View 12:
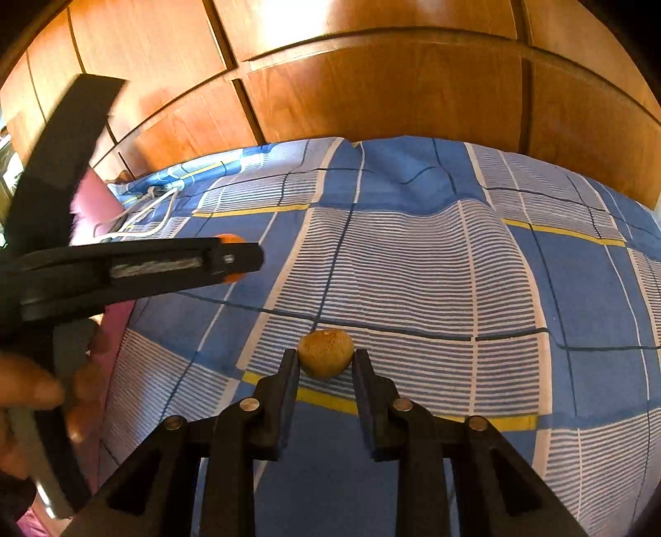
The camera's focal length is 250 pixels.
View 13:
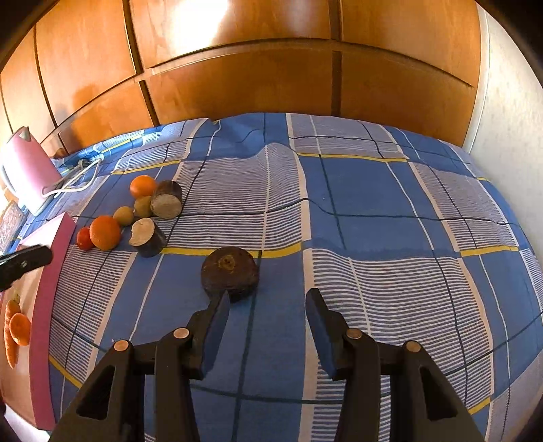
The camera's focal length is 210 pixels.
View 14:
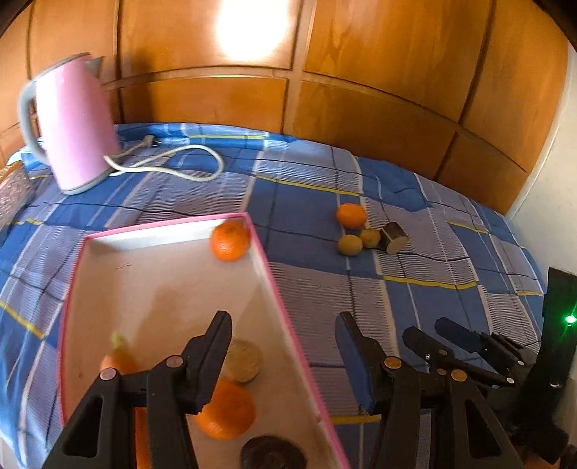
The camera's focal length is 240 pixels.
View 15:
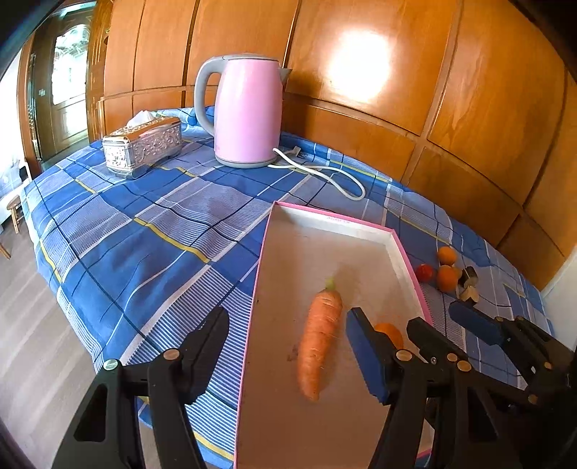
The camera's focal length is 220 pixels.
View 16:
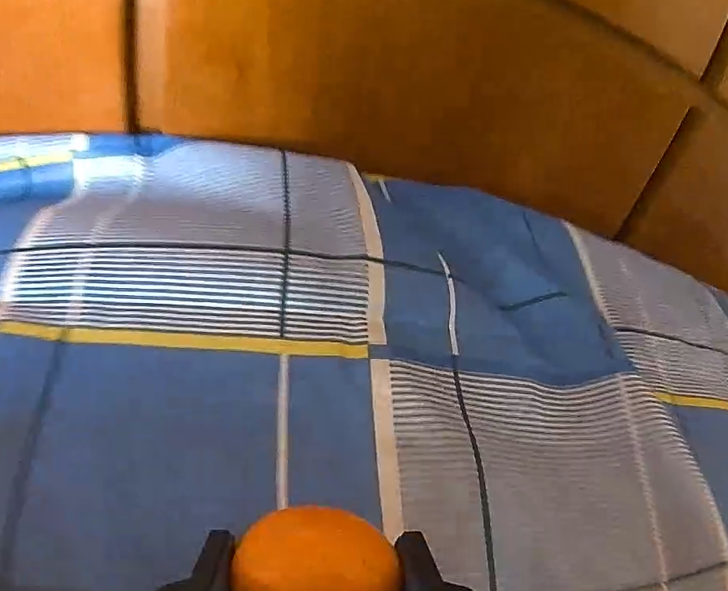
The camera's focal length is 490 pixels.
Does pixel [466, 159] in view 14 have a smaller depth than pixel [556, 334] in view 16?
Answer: No
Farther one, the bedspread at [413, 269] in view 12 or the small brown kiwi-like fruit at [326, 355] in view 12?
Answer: The bedspread
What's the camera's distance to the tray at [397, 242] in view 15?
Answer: Approximately 29.2 cm
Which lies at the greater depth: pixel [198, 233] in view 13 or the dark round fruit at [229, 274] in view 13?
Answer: Pixel [198, 233] in view 13
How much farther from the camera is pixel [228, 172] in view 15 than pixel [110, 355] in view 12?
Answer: 24.7 cm
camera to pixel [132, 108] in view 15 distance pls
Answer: Approximately 68.0 cm
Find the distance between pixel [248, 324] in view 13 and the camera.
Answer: Approximately 13.3 cm
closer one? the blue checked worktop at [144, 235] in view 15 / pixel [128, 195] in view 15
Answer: The blue checked worktop at [144, 235] in view 15
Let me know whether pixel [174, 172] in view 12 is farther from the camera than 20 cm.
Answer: Yes
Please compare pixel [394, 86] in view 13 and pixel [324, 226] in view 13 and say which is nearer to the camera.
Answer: Pixel [324, 226] in view 13
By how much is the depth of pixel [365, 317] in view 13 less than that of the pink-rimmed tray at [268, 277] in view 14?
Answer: 7.6 cm
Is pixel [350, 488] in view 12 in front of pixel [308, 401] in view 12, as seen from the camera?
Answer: Yes
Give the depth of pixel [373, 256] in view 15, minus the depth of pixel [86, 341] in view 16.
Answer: 12.1 cm
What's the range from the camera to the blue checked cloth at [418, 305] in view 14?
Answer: Approximately 23.3 cm
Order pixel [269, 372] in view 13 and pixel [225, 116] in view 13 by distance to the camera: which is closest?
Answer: Pixel [269, 372] in view 13
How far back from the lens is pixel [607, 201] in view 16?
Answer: Approximately 36.2 cm
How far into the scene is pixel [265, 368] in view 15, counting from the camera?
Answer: Approximately 16.5 cm
